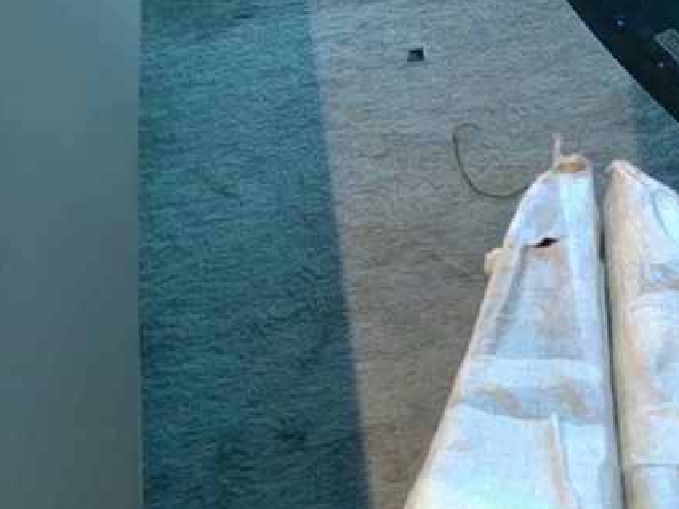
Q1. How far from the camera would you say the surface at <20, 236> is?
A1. About 46.9cm

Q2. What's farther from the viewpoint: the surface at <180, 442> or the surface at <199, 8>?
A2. The surface at <199, 8>

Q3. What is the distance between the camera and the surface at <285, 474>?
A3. About 78.0cm

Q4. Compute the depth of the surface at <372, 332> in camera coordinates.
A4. About 83.5cm

